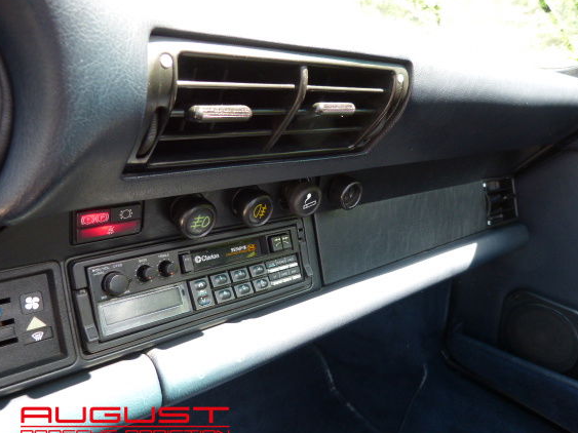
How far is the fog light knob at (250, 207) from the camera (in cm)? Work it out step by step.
Opposite edges: (233, 207), (273, 207)
Real size ≈ 3.1 cm
Size in pixels = 273 - 233 = 40 px
Focal length ≈ 490 px
Depth = focal length × real size / size in pixels = 490 × 3.1 / 40 = 38.0 cm
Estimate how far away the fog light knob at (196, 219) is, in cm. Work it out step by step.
Opposite edges: (170, 217), (216, 217)
Real size ≈ 3.2 cm
Size in pixels = 216 - 170 = 46 px
Depth = focal length × real size / size in pixels = 490 × 3.2 / 46 = 34.1 cm
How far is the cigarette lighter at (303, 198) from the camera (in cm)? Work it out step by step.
Opposite edges: (284, 197), (321, 197)
Real size ≈ 3.0 cm
Size in pixels = 321 - 284 = 37 px
Depth = focal length × real size / size in pixels = 490 × 3.0 / 37 = 39.7 cm
